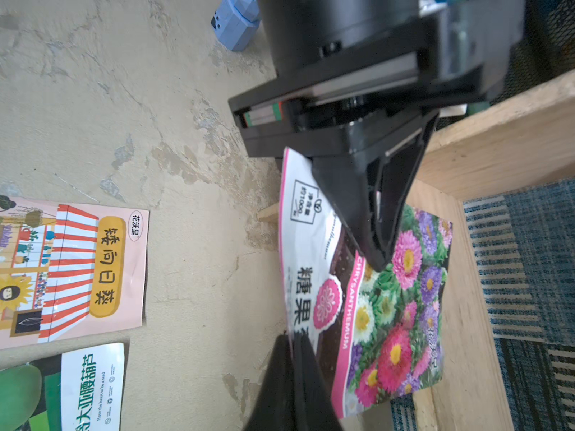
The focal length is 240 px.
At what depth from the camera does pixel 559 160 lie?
0.21m

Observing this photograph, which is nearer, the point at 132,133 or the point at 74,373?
the point at 74,373

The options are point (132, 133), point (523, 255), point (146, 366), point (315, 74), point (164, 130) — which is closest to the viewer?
point (315, 74)

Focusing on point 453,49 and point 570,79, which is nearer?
point 453,49

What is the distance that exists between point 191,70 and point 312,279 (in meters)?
0.36

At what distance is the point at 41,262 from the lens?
8.31 inches

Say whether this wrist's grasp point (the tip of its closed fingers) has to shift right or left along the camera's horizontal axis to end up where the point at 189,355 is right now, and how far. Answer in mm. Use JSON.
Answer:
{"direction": "left", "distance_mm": 110}

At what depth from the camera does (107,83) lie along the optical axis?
0.895 ft

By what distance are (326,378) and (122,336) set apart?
0.737ft

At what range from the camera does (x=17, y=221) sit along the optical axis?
20.8cm

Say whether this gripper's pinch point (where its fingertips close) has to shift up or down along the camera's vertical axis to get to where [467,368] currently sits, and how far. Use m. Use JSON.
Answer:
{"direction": "down", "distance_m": 0.080}

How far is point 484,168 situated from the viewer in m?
0.22

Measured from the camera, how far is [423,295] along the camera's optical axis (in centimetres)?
17.0

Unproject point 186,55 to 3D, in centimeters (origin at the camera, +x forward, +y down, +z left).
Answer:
(34.6, -21.3, 14.4)

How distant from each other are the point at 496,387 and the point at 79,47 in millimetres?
568

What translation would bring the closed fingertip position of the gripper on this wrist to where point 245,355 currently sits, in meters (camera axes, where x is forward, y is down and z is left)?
(0.216, 0.116, 0.056)

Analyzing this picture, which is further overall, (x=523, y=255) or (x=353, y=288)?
(x=523, y=255)

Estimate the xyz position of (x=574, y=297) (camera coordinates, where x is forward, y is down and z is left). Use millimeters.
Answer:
(337, 109, -410)

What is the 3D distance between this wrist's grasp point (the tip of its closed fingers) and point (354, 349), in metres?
0.04

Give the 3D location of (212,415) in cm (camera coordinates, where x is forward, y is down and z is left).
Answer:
(27.4, 20.8, 8.3)

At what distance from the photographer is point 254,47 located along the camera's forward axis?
442 millimetres

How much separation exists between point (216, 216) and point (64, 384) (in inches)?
7.82

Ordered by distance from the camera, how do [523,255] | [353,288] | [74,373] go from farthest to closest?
[523,255] > [74,373] > [353,288]

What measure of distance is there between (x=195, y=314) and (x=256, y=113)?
0.25 metres

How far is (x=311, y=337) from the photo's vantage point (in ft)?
0.32

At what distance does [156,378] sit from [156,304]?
66 millimetres

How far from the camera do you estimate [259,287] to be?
344mm
